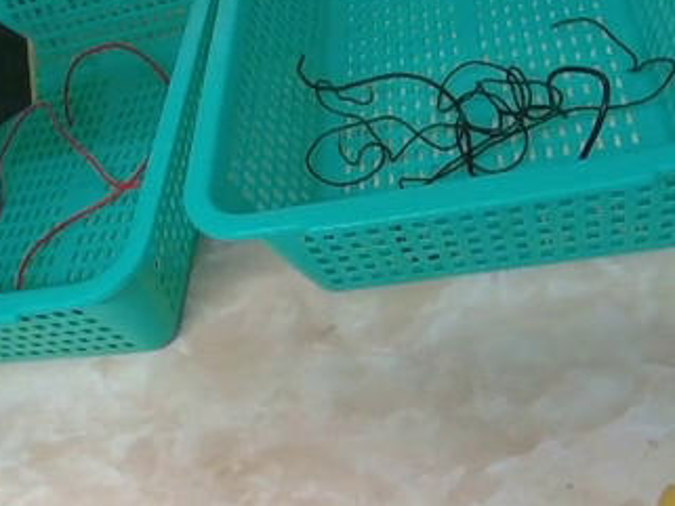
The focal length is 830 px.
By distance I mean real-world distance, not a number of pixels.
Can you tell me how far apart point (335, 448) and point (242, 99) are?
0.619 ft

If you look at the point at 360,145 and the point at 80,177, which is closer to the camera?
the point at 360,145

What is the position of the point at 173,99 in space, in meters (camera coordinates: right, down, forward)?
(-0.088, -0.083, 0.436)

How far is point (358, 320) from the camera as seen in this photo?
44.7cm

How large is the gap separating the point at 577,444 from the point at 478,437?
0.042 meters

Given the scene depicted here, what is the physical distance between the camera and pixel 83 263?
1.719 feet

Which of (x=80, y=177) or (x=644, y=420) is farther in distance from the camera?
(x=80, y=177)

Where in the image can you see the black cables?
(469, 112)

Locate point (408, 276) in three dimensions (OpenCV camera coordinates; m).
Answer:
(0.036, 0.012, 0.439)

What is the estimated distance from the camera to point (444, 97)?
1.729ft

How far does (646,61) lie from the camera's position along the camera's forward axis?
0.464 metres

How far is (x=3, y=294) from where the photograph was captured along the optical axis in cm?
38.0

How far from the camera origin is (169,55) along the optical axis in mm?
640

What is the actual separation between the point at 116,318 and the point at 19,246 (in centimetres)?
17.8

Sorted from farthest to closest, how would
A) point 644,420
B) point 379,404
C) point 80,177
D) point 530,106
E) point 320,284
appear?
point 80,177 > point 530,106 > point 320,284 > point 379,404 > point 644,420

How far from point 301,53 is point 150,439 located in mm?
268

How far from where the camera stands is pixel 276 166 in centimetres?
46.2

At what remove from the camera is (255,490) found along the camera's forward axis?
403 millimetres
